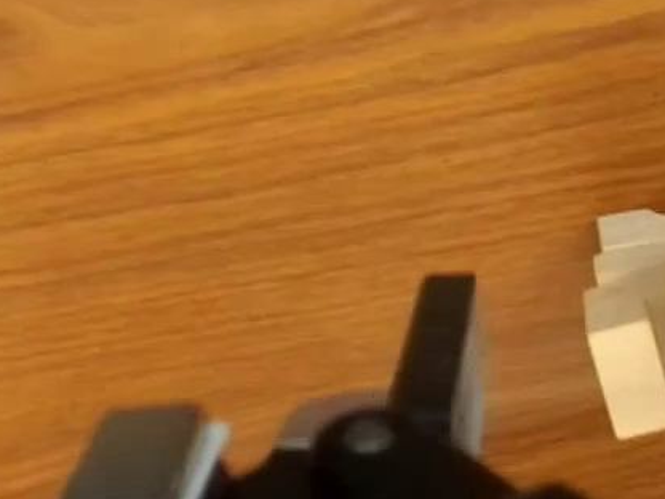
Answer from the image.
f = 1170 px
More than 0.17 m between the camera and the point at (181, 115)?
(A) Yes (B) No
(A) Yes
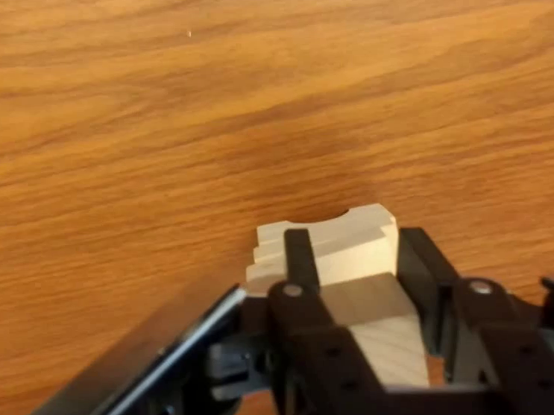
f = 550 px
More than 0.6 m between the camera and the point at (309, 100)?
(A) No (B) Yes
(A) No
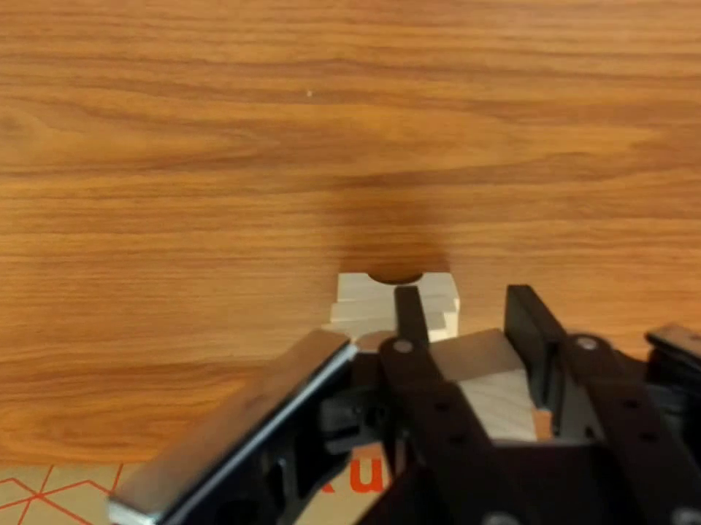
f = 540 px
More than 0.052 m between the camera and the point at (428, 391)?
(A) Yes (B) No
(A) Yes
